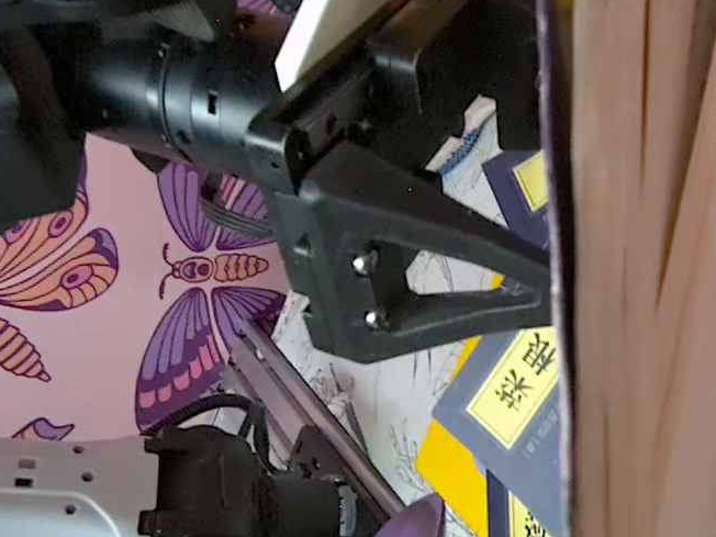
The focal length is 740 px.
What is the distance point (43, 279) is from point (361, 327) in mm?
629

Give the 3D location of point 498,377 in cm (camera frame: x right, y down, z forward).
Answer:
(7.3, 5.2, 38.2)

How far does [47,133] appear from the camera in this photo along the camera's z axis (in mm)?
282

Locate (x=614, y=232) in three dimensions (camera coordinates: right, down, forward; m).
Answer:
(0.029, -0.004, 0.082)

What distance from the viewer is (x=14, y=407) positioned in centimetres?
82.0

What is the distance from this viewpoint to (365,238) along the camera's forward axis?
21.3cm

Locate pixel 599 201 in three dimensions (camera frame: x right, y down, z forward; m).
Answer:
(0.027, -0.007, 0.080)

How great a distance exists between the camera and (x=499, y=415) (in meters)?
0.380

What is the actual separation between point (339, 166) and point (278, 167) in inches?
0.63

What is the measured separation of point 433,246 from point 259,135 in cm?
5.5

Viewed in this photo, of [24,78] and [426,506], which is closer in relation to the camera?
[24,78]

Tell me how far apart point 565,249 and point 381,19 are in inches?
7.27

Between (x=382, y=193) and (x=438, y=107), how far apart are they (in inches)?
2.18

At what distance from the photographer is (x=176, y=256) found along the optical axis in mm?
842

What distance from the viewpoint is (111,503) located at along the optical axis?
0.498 m

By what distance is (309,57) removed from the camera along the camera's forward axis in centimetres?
23.1

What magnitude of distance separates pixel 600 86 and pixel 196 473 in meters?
0.488

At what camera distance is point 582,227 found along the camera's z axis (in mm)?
78

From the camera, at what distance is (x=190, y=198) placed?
0.832m
